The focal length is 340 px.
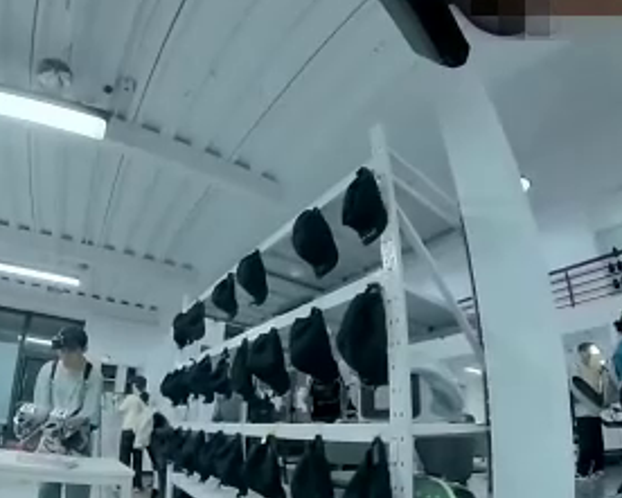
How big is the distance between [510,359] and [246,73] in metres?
2.015

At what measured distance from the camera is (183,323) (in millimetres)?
2138

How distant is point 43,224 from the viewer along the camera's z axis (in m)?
3.103

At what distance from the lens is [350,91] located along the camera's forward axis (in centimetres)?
215.0

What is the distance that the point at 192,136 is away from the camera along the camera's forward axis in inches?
94.77

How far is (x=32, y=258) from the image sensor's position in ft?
11.171

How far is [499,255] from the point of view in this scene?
3.971 ft

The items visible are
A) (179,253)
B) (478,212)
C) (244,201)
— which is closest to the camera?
(478,212)

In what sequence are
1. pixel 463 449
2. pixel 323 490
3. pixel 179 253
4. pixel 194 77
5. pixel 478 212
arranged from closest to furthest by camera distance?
pixel 323 490 < pixel 478 212 < pixel 463 449 < pixel 194 77 < pixel 179 253

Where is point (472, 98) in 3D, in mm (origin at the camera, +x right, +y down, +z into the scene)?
(778, -766, 1621)

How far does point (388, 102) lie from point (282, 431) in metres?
2.049

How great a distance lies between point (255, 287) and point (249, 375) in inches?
15.55

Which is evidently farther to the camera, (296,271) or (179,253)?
(179,253)

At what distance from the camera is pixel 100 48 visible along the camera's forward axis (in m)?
1.730

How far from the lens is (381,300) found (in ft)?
3.062

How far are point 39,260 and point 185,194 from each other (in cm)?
226.7

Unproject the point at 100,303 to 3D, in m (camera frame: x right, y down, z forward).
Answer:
(-3.195, 0.690, 4.609)

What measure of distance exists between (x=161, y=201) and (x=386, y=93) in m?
2.071

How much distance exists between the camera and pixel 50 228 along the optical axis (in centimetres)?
319.4

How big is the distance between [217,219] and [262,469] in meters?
2.656

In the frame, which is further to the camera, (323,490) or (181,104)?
(181,104)

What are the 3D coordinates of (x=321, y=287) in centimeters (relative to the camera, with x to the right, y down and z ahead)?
(6.3, 23.1, 208.5)

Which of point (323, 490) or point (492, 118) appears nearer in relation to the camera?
point (323, 490)
